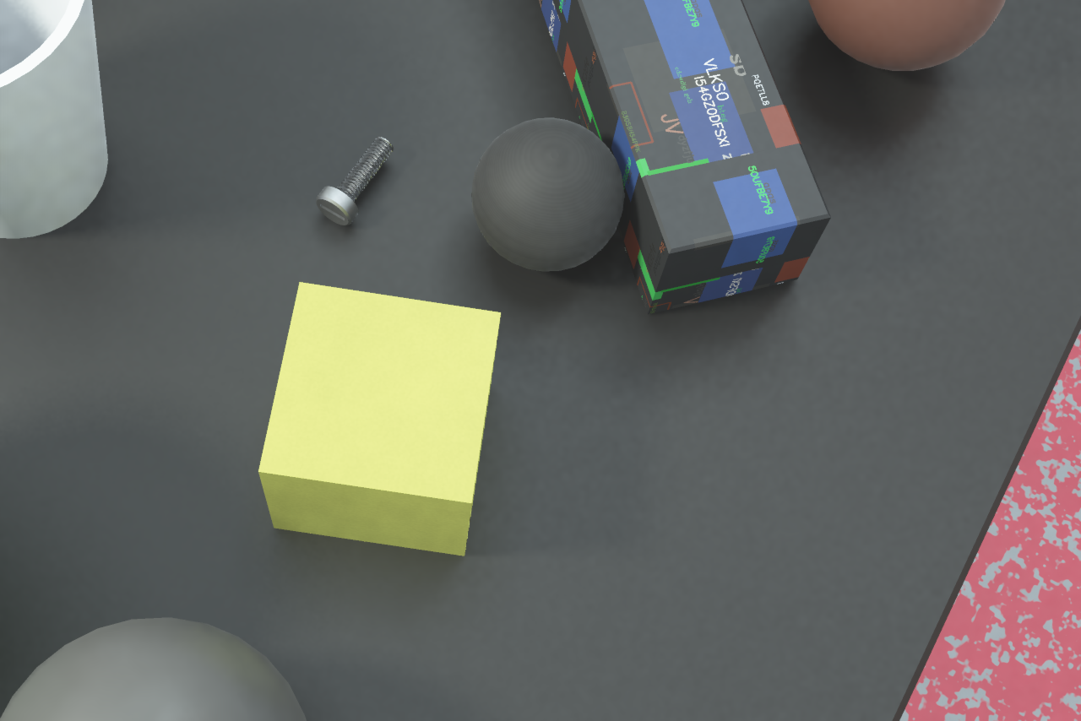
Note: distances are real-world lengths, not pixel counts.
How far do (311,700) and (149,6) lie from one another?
204 millimetres

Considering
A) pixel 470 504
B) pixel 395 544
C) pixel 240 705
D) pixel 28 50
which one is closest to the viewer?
pixel 240 705

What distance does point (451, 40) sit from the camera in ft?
1.401

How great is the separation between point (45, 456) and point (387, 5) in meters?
0.162

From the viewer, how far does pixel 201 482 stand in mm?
368

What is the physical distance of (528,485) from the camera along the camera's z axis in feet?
1.231

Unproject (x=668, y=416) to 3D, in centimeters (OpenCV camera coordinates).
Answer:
(3.3, 1.5, 38.6)

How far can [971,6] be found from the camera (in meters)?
0.395

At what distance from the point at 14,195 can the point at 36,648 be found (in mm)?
110

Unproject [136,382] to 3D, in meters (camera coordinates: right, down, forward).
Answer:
(-0.103, 0.005, 0.377)

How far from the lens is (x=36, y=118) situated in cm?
33.8

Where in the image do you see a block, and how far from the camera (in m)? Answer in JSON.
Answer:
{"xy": [379, 419], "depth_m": 0.334}

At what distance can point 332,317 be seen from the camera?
0.343 meters

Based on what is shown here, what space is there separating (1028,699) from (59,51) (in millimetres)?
909

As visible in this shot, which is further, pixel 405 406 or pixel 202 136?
pixel 202 136

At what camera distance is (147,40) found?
418 millimetres

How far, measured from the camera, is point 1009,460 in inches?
15.32

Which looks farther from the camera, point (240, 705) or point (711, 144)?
point (711, 144)
